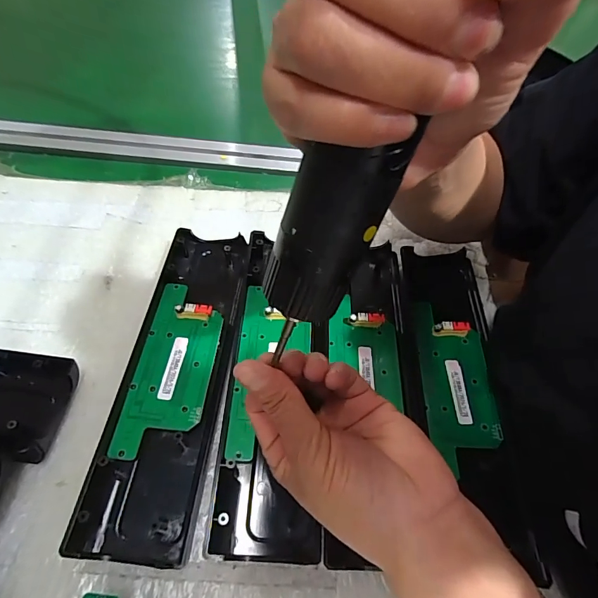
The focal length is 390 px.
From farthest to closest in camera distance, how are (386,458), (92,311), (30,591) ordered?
(92,311), (30,591), (386,458)

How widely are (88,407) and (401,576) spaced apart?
22.6 centimetres

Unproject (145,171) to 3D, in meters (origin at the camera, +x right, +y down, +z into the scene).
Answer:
(-0.169, -0.141, 0.434)

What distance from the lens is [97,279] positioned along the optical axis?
343 millimetres

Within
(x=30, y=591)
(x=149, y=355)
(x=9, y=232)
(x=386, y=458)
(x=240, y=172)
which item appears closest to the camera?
(x=386, y=458)

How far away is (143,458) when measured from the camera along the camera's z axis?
0.857 ft

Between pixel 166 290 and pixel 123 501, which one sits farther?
pixel 166 290

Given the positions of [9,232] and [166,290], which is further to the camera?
[9,232]

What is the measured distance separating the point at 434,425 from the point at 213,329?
177 mm

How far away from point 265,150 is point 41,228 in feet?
0.81

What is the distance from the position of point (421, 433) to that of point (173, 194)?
1.092 ft

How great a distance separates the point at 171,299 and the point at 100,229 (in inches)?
4.53

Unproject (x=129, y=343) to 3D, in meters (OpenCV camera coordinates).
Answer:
(-0.132, 0.035, 0.306)

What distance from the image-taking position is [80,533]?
9.22 inches

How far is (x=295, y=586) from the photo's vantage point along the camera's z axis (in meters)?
0.23

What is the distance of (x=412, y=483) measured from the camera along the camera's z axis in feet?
0.58

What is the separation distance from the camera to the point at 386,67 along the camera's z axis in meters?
0.10

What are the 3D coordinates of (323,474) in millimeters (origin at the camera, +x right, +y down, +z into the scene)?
(11, 77, 172)

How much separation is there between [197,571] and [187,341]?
14.9cm

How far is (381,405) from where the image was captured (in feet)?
0.70

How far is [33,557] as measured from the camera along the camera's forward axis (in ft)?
0.76

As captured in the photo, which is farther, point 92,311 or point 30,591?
point 92,311

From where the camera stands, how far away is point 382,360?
302 millimetres
